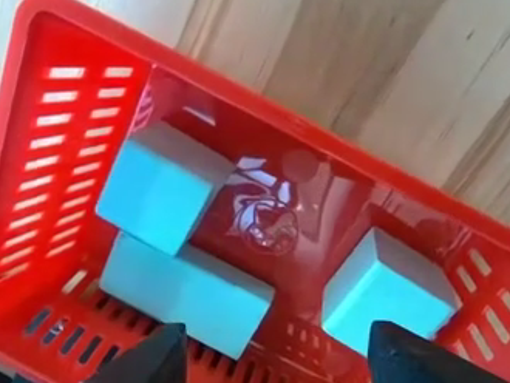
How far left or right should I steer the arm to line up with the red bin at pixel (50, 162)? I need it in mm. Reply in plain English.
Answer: Approximately 68mm to the left.
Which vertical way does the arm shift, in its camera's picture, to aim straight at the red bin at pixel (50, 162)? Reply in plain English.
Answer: Go up.
